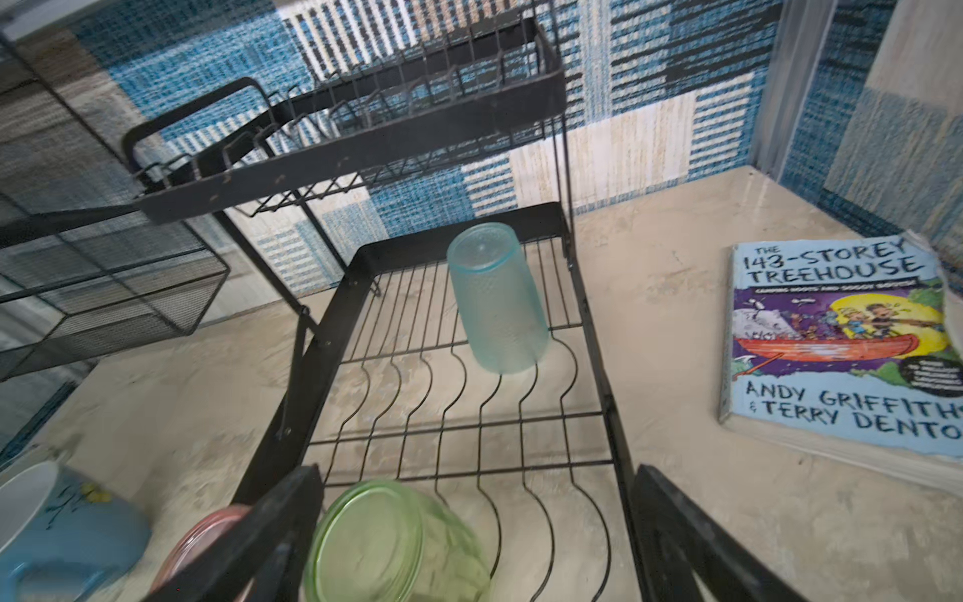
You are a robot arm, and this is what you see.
Identify the taller translucent teal tumbler and give its position relative to the camera as x, y, z in inches, using the axes x right, y up, z backward. Answer: (0.5, 0.4, -10.4)
where is the light-blue handled mug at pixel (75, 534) relative to the camera? answer as x, y, z in inches, using x right, y up, z backward. Answer: (-13.0, -7.1, -11.0)
